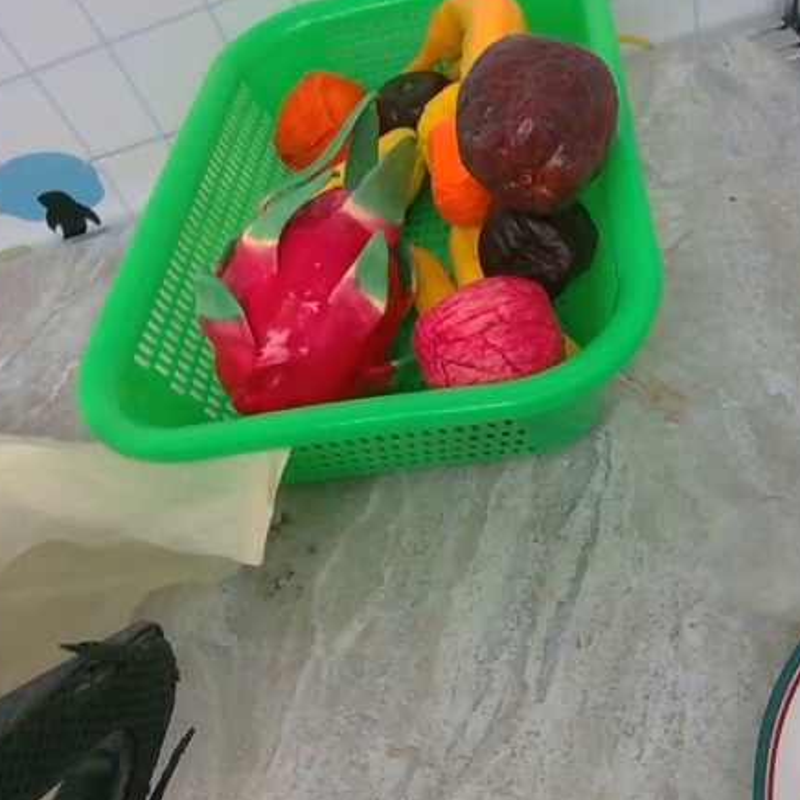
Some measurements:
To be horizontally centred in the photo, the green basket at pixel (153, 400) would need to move right.
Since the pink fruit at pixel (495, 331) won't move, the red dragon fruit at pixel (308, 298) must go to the right in the image to meet it.
